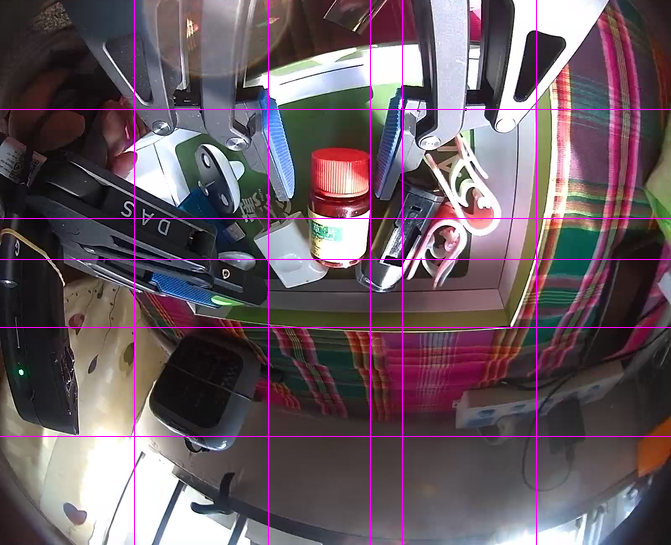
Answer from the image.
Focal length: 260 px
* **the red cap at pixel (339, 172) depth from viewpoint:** 106 mm
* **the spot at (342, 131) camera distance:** 120 mm
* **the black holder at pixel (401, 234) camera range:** 124 mm
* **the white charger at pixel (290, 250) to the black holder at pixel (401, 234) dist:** 64 mm
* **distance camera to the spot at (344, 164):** 103 mm
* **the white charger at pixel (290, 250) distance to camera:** 148 mm
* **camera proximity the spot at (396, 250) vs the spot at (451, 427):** the spot at (396, 250)
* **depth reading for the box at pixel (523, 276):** 110 mm
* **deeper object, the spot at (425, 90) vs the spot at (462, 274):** the spot at (462, 274)
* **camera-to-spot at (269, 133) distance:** 76 mm
